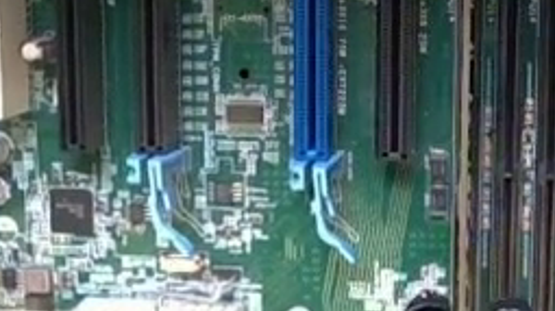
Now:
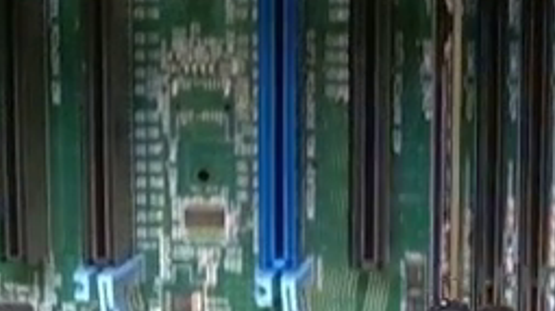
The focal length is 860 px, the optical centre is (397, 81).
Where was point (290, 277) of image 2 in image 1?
[321, 165]
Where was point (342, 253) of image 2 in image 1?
[370, 147]
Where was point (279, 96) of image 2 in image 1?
[312, 0]
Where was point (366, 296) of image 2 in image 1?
[392, 189]
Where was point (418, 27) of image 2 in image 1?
out of view
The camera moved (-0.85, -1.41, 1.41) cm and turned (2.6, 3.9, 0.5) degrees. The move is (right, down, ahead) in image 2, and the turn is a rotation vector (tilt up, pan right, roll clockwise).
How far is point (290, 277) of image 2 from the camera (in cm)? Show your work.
Match in image 1: (321, 165)
Lens distortion: small
Without the rotation = (321, 165) rotated by (-2.6, -3.9, -0.5) degrees = (262, 206)
Disparity in y = 206 - 277 = -71 px
Pixels from centre = 206 - 81 = 125 px
Depth = (focal length * move down - pixels from centre * move ahead) / disparity = (860 * (-1.41) - 125 * 1.41) / (-71) = (-1212.6 - 176.25) / (-71) = -1388.85 / (-71) = 19.6 cm
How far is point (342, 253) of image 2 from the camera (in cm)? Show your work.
Match in image 1: (370, 147)
Lens distortion: small
Without the rotation = (370, 147) rotated by (-2.6, -3.9, -0.5) degrees = (312, 187)
Disparity in y = 187 - 253 = -66 px
Pixels from centre = 187 - 81 = 106 px
Depth = (focal length * move down - pixels from centre * move ahead) / disparity = (860 * (-1.41) - 106 * 1.41) / (-66) = (-1212.6 - 149.46) / (-66) = -1362.06 / (-66) = 20.6 cm
